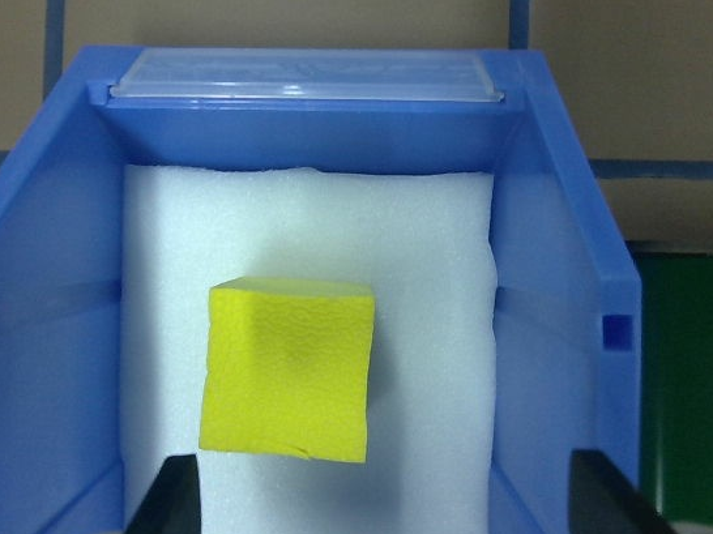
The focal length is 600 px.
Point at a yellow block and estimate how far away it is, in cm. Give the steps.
Pixel: (291, 368)
Opposite edges: (207, 363), (369, 374)
Size in pixels = sqrt((369 - 207)**2 + (374 - 363)**2) = 162 px
True size ~ 5.8 cm
Distance from the camera = focal length * true size / size in pixels = 600 * 5.8 / 162 = 21.5 cm
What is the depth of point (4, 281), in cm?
19.2
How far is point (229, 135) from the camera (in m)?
0.258
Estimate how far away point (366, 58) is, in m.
0.255
